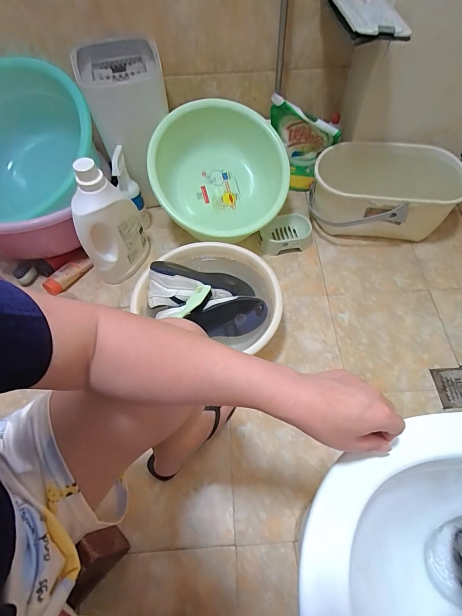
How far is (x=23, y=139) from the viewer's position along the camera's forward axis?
922mm

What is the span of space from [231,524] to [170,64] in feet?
3.848

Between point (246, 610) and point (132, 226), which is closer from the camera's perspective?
point (246, 610)

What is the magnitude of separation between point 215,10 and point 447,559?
131.0 centimetres

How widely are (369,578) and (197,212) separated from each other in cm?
96.5

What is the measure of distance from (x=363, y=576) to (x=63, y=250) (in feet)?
3.255

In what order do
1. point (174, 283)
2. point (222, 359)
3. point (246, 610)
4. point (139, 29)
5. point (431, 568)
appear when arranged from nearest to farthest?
point (222, 359)
point (431, 568)
point (246, 610)
point (174, 283)
point (139, 29)

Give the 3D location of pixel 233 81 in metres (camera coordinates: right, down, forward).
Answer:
(0.010, -0.646, 1.016)

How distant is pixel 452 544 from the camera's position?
43.9 centimetres

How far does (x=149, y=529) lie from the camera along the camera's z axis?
0.621 metres

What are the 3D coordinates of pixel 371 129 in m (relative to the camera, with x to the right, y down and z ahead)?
(0.397, -0.489, 0.948)

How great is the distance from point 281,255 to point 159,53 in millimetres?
620

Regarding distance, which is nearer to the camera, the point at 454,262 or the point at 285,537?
the point at 285,537

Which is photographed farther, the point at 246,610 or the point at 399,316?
the point at 399,316

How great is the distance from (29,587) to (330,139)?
1132mm

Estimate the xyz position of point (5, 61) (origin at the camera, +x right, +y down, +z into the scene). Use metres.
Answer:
(-0.507, -0.546, 0.815)

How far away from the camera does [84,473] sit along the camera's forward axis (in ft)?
1.240

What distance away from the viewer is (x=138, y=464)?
26.66 inches

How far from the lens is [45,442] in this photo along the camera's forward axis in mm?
360

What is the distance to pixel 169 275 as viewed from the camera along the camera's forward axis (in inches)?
30.49

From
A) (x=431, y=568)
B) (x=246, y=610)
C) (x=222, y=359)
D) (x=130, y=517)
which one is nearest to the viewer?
(x=222, y=359)

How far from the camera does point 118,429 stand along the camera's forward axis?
35.8 centimetres

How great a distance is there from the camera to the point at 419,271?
920 mm
